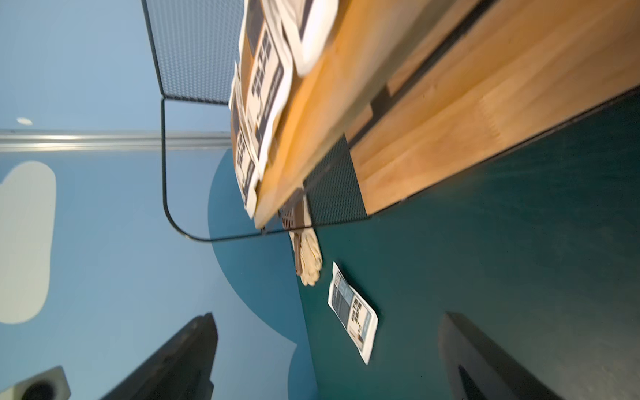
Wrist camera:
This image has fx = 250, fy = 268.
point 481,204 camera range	8.5 inches
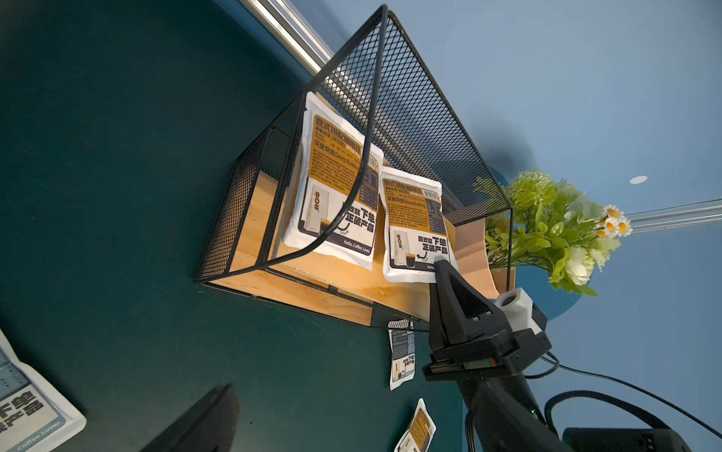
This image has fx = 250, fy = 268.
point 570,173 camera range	20.9 inches
